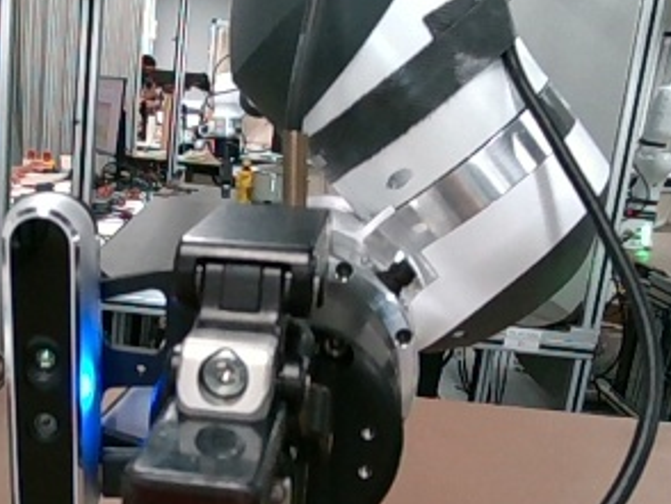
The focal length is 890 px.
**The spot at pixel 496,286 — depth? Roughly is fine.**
34 cm.

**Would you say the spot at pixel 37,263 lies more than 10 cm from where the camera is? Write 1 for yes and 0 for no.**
1

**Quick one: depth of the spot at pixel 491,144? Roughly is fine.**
33 cm.

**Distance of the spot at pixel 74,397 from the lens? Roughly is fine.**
20 cm.

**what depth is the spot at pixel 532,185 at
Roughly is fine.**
33 cm.

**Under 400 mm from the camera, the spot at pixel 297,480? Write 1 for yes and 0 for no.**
1

